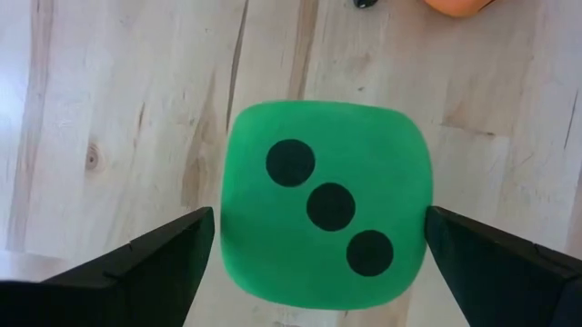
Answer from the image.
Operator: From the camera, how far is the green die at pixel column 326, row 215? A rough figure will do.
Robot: It's roughly 10 centimeters from the lens.
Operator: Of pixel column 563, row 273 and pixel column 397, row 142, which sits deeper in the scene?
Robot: My answer is pixel column 397, row 142.
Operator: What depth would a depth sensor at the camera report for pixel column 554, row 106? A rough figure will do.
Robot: It's about 18 centimeters away.
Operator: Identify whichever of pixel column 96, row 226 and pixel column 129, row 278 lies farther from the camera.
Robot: pixel column 96, row 226
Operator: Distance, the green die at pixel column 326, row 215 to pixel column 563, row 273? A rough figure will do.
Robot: That's roughly 6 centimeters.
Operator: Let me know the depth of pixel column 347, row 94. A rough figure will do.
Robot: About 18 centimeters from the camera.
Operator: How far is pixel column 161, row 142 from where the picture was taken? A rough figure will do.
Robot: 19 centimeters or so.
